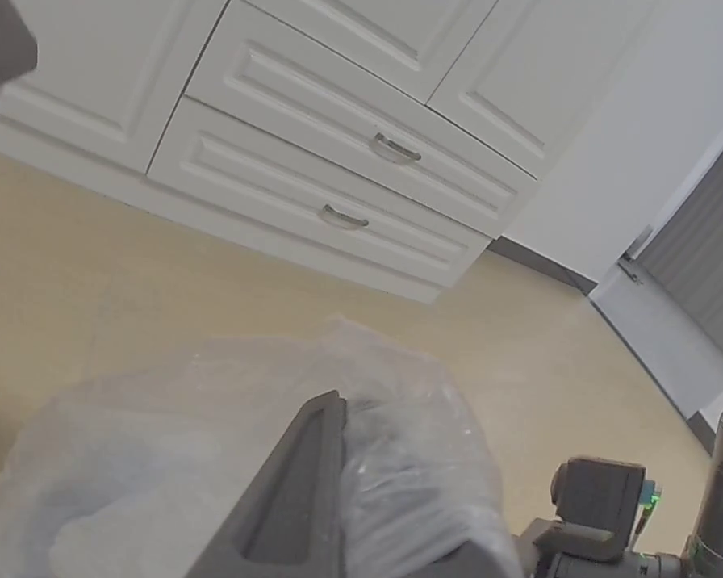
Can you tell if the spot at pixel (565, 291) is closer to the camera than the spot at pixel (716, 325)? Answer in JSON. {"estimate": true}
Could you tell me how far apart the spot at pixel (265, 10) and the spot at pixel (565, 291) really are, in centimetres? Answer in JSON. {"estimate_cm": 211.9}
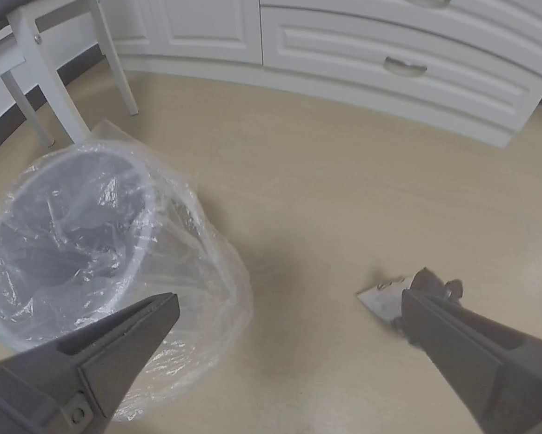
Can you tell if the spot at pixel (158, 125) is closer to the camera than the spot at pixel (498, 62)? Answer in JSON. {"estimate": false}
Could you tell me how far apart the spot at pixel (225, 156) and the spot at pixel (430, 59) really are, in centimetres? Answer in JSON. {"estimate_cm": 55.7}
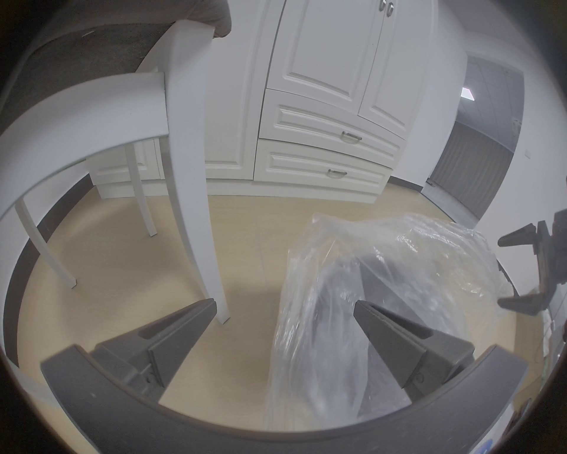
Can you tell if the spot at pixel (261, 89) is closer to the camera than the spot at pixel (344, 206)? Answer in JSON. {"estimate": true}
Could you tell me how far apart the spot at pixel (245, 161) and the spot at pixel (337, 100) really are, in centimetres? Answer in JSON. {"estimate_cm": 44.3}
